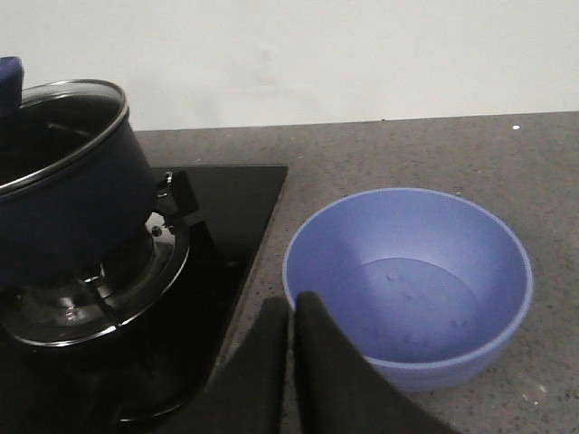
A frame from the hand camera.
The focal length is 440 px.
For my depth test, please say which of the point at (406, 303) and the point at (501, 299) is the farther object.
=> the point at (406, 303)
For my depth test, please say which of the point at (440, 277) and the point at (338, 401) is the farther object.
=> the point at (440, 277)
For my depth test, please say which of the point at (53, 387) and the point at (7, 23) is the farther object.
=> the point at (7, 23)
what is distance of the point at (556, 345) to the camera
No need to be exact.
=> around 29 centimetres
